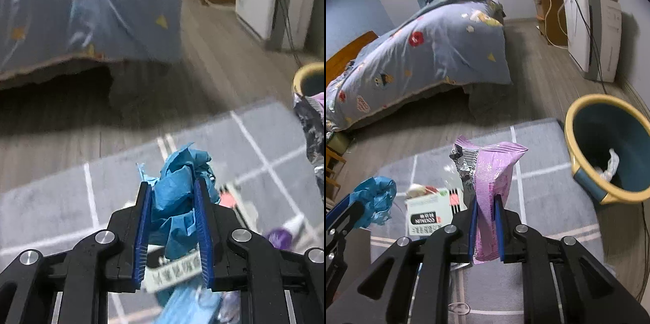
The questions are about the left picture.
When pixel (210,49) and the crumpled blue paper wad near (180,184) are compared by distance to the camera, the closer is the crumpled blue paper wad near (180,184).
The depth of pixel (284,99) is 760 mm.
Looking at pixel (210,24) and pixel (157,95), the one further back is pixel (210,24).
Pixel (87,185) is at a depth of 342 mm.
Looking through the camera, pixel (237,242) is about 76 mm away.
Pixel (291,57) lies at a distance from the crumpled blue paper wad near (180,184) of about 1088 mm.
Looking through the camera, pixel (291,57) is about 933 mm away.
The actual distance between pixel (210,24) and pixel (284,99) is close to 667 mm.
